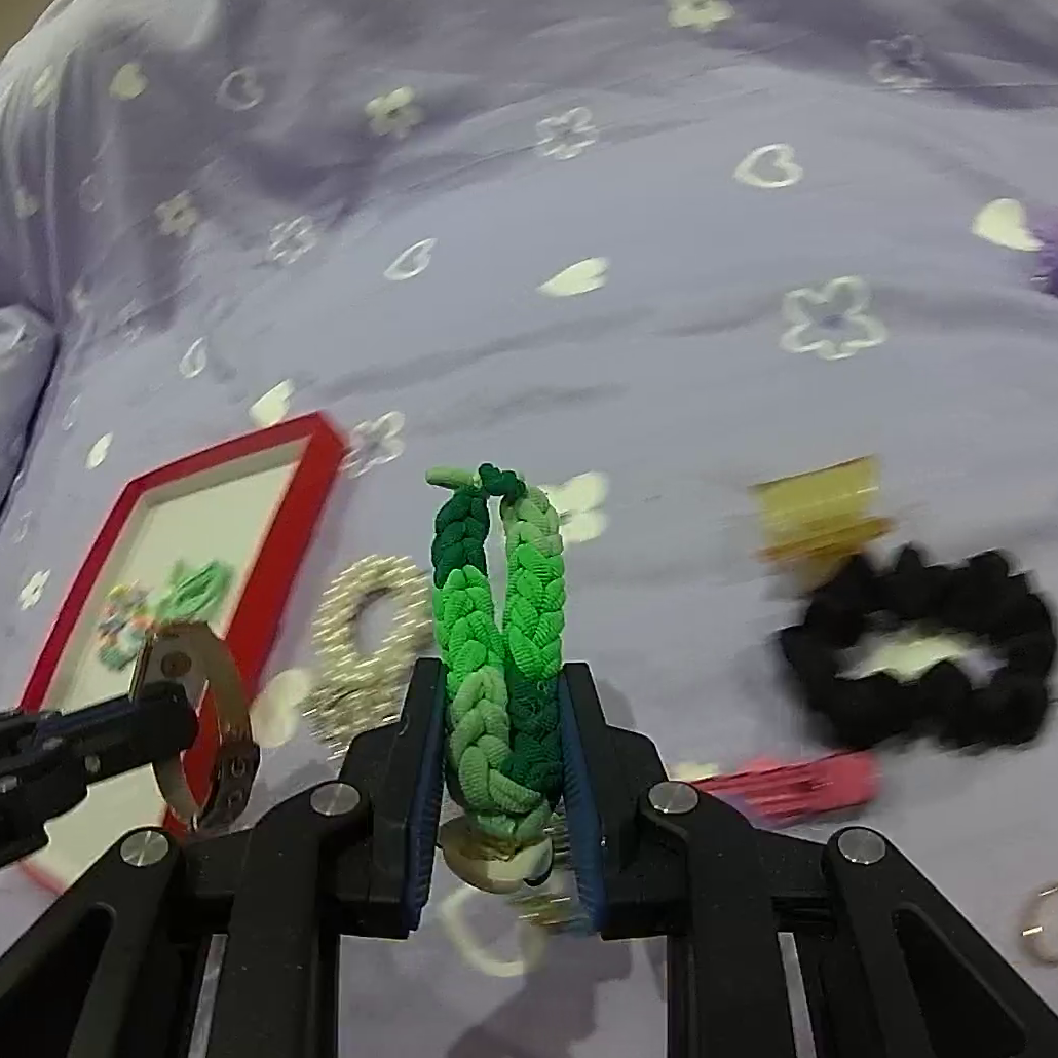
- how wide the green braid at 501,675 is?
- 1 inch
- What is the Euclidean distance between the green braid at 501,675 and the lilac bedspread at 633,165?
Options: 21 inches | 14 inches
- 14 inches
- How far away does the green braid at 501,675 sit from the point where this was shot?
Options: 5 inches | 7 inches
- 5 inches
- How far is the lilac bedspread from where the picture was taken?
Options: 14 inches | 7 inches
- 14 inches
